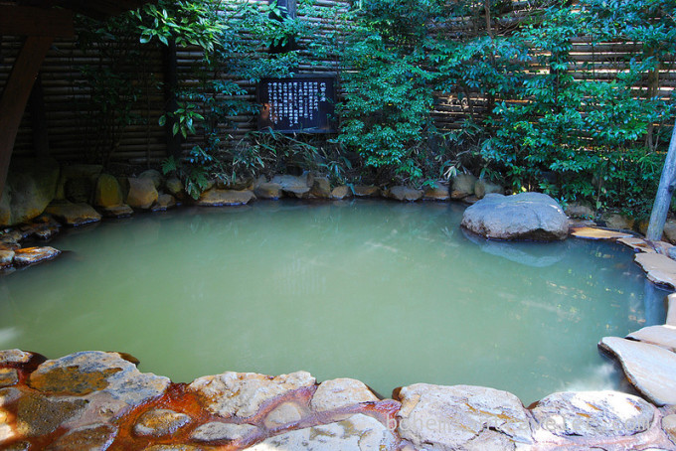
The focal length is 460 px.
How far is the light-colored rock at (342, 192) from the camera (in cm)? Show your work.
Edges: (330, 195), (351, 189)
True size ≈ 33.4 cm
Apparent size = √((351 − 330)² + (195 − 189)²) = 22 px
Distance = focal length × true size / apparent size = 460 × 33.4 / 22 = 698.4 cm
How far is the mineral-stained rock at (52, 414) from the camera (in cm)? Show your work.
Edges: (18, 400), (84, 408)
True size ≈ 29.6 cm
Apparent size = √((84 − 18)² + (408 − 400)²) = 66 px
Distance = focal length × true size / apparent size = 460 × 29.6 / 66 = 206.3 cm
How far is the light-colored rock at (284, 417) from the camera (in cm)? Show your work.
Edges: (264, 424), (302, 408)
True size ≈ 18.8 cm
Apparent size = √((302 − 264)² + (424 − 408)²) = 41 px
Distance = focal length × true size / apparent size = 460 × 18.8 / 41 = 210.9 cm
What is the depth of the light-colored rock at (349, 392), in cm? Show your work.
Edges: (311, 407), (375, 394)
True size ≈ 31.9 cm
Apparent size = √((375 − 311)² + (407 − 394)²) = 65 px
Distance = focal length × true size / apparent size = 460 × 31.9 / 65 = 225.8 cm
